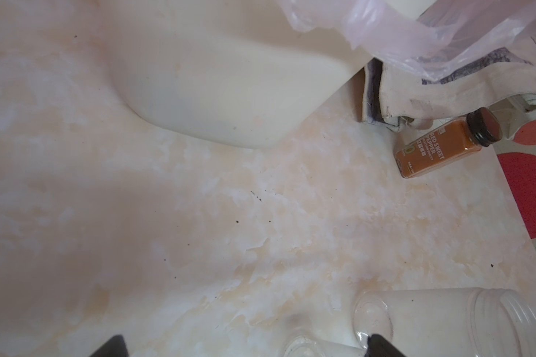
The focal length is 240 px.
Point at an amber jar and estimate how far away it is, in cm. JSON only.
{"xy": [469, 132], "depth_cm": 28.7}
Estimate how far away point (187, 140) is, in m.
0.238
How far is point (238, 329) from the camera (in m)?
0.209
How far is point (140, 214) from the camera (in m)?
0.203
